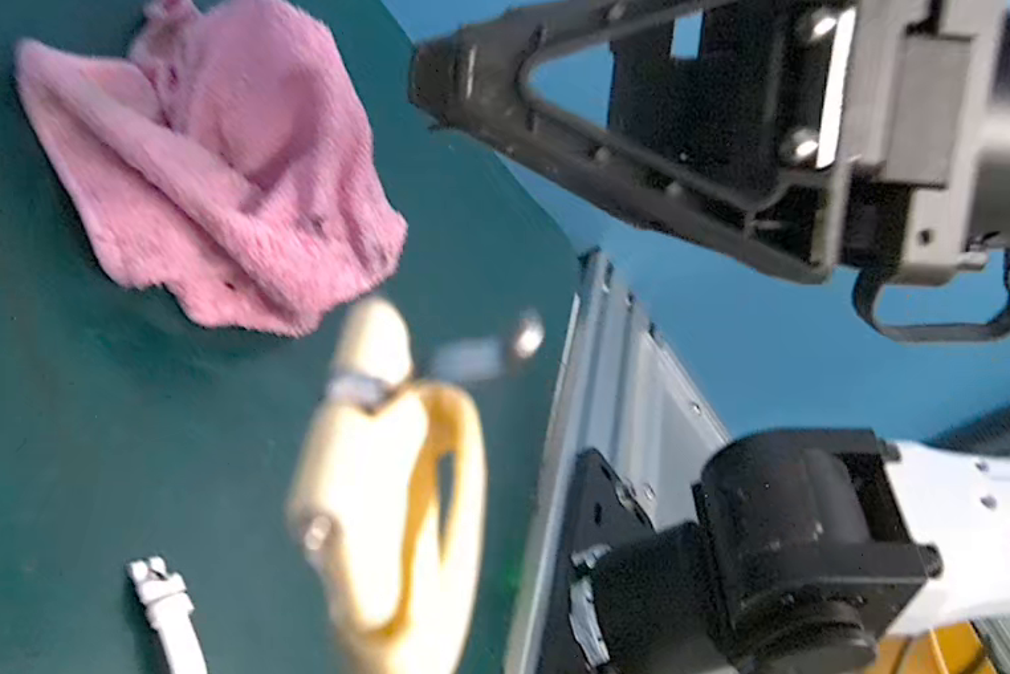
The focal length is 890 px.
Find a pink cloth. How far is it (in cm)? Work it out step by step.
Location: (206, 141)
Edges: (148, 5), (291, 334)
Span in the image = √((291 - 148)² + (334 - 5)²) = 359 px
Actual span ≈ 14.2 cm
Distance = focal length × actual span / span in the image = 890 × 14.2 / 359 = 35.2 cm
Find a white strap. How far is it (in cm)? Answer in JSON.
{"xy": [162, 589], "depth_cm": 26.2}
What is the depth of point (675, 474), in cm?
60.7
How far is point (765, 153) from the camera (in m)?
0.171
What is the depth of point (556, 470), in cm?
47.9
